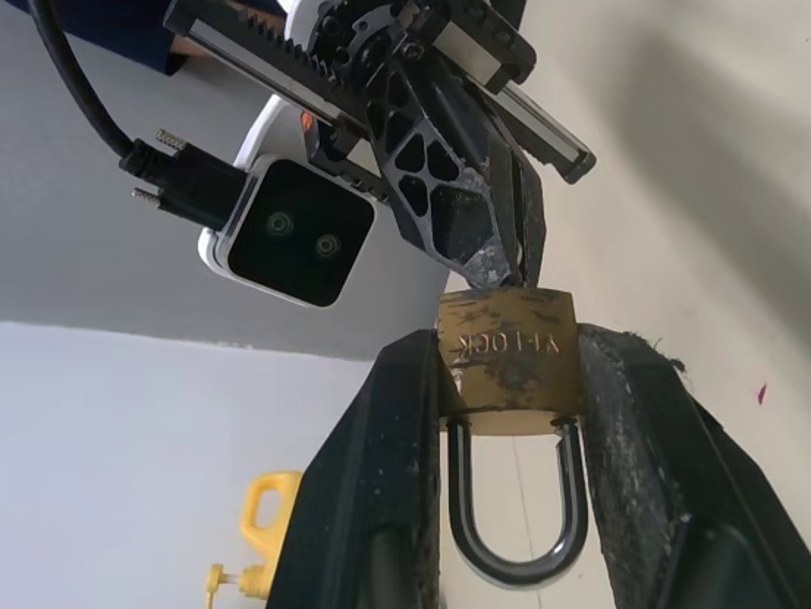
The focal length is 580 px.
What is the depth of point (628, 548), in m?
0.069
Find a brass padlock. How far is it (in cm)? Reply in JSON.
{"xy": [509, 351], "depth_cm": 9.3}
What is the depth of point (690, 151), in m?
0.254
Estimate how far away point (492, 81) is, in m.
0.153
